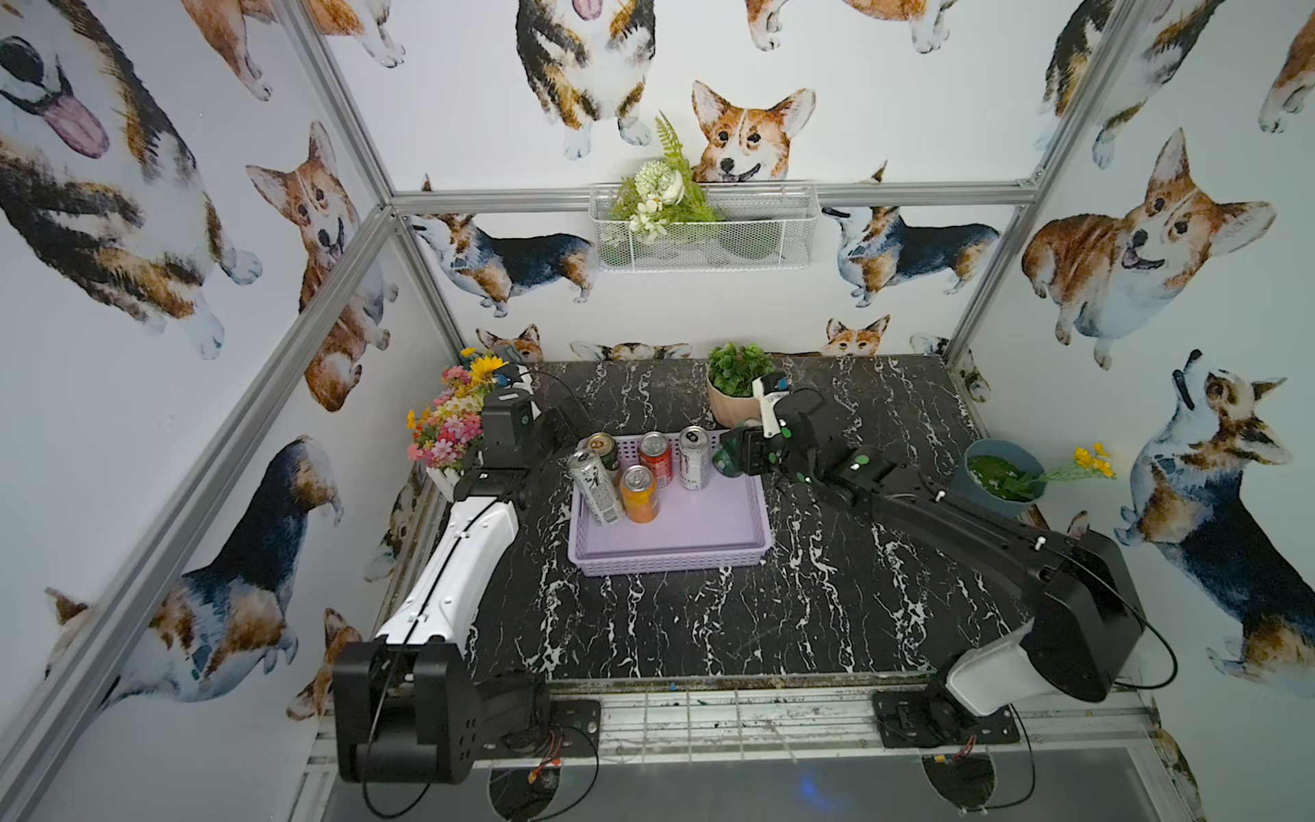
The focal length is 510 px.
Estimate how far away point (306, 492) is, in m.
0.736
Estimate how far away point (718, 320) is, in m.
1.198
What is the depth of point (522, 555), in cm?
93.1
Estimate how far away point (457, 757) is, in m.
0.421
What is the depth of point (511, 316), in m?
1.172
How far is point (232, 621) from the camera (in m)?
0.614
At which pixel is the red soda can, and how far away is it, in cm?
(655, 452), 94.3 cm
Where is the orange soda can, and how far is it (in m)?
(639, 490), 0.895 m
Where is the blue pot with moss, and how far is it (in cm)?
(1031, 470), 91.5 cm
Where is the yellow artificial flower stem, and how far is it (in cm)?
(1087, 462), 82.5 cm
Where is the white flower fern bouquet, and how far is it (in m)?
(664, 192), 0.789 m
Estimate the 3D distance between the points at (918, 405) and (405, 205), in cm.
112.1
